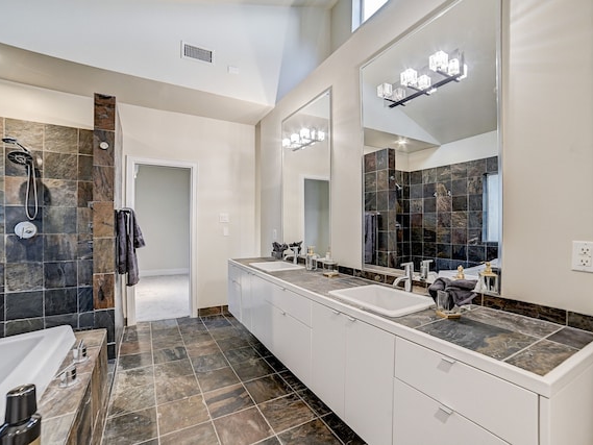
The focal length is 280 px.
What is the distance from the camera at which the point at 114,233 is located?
2.54 meters

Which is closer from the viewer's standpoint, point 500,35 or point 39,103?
point 500,35

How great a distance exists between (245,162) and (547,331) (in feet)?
12.2

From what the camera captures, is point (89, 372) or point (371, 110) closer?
point (89, 372)

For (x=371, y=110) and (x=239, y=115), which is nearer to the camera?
(x=371, y=110)

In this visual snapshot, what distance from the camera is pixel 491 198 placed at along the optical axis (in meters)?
1.48

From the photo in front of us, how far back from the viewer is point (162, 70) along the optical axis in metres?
2.86

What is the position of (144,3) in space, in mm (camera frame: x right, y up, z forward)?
(-1466, 2106, 2664)

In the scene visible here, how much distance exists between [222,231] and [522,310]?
3.39 meters

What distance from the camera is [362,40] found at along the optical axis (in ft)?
7.41

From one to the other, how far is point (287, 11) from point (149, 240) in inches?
214

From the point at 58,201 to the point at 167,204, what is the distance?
159 inches

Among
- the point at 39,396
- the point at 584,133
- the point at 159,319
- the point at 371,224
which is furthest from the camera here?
the point at 159,319

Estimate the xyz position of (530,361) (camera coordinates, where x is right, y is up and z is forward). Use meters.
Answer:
(0.77, -0.45, 0.94)

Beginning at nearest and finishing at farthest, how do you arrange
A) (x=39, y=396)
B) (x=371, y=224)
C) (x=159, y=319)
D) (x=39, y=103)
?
1. (x=39, y=396)
2. (x=371, y=224)
3. (x=39, y=103)
4. (x=159, y=319)

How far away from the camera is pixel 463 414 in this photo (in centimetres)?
100

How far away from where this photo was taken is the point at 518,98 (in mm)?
1369

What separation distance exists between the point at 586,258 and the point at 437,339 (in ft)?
2.33

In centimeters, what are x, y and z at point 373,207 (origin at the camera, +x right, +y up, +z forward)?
(60, 11, 221)

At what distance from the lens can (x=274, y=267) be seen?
3080mm

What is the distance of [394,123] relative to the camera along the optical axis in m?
2.10

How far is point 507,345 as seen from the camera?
105cm

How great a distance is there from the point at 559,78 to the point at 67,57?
138 inches
